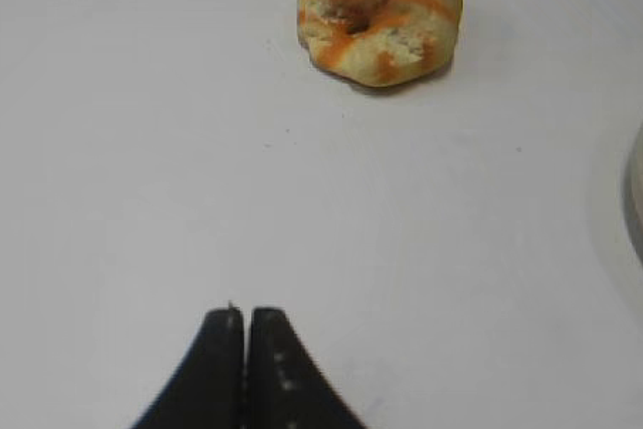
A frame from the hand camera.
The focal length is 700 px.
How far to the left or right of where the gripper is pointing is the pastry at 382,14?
8.6 centimeters to the right
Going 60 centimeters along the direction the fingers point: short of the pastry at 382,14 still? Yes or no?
no
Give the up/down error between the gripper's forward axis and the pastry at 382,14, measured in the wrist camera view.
1.2 centimeters up
